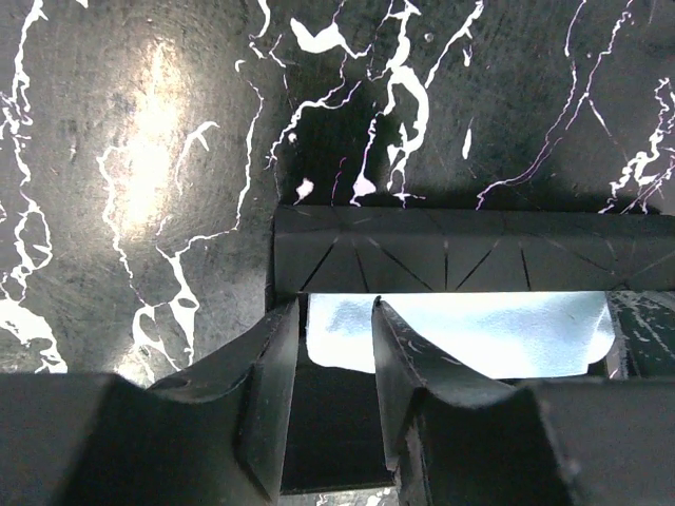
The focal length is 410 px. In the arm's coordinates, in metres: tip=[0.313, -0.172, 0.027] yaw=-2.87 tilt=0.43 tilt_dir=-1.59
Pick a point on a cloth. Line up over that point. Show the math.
Cloth: at (475, 332)
Where the gripper would land: (332, 302)
Gap right in the picture ≈ 0.057 m
Gap up in the picture ≈ -0.015 m
Picture right, in the arm's axes = (cos(yaw), sin(yaw)) = (cos(-2.87), sin(-2.87)) = (-0.963, -0.268)
Picture up, in the arm's axes = (-sin(yaw), cos(yaw)) = (0.268, -0.963)
Move = gap right * picture right + gap up * picture up = 0.057 * (-0.963, -0.268) + (-0.015) * (0.268, -0.963) = (-0.059, -0.001) m
Goal = tip + move = (0.313, -0.172) + (-0.059, -0.001) = (0.254, -0.173) m
Distance to move = sqrt((-0.059)^2 + (-0.001)^2) = 0.059 m
Lined up before the move (within 0.02 m)? 0.059 >= 0.02, so no
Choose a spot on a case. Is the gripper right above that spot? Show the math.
Case: at (422, 254)
Where the gripper would land: (332, 302)
Gap right in the picture ≈ 0.027 m
Gap up in the picture ≈ 0.026 m
Picture right, in the arm's axes = (cos(yaw), sin(yaw)) = (cos(-2.87), sin(-2.87)) = (-0.963, -0.268)
Picture up, in the arm's axes = (-sin(yaw), cos(yaw)) = (0.268, -0.963)
Move = gap right * picture right + gap up * picture up = 0.027 * (-0.963, -0.268) + 0.026 * (0.268, -0.963) = (-0.019, -0.032) m
Goal = tip + move = (0.313, -0.172) + (-0.019, -0.032) = (0.294, -0.204) m
Distance to move = sqrt((-0.019)^2 + (-0.032)^2) = 0.037 m
Lined up (within 0.02 m)? 0.037 >= 0.02, so no
